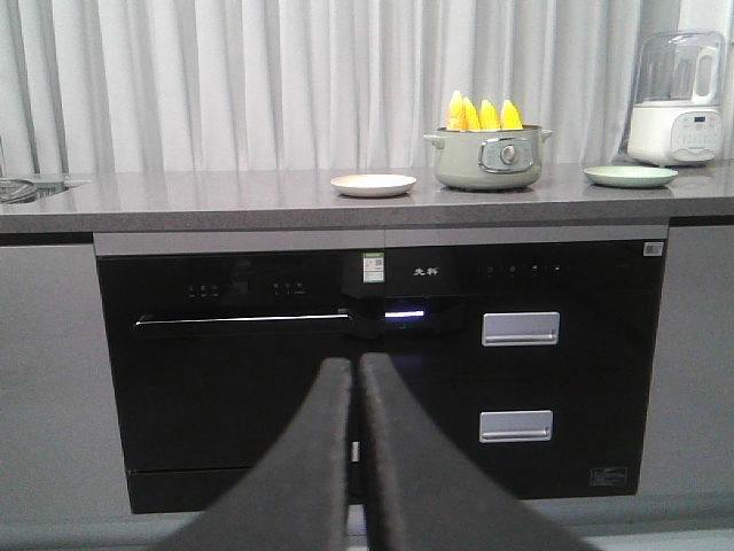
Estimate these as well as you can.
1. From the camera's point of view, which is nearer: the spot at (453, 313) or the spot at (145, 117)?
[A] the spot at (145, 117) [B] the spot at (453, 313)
B
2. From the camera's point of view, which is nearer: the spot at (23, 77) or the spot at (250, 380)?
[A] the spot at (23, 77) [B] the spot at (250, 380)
B
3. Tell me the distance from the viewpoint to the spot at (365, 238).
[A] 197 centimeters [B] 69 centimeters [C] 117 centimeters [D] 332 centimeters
C
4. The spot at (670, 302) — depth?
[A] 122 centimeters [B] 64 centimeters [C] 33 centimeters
A
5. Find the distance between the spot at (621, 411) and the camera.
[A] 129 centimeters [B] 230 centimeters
A
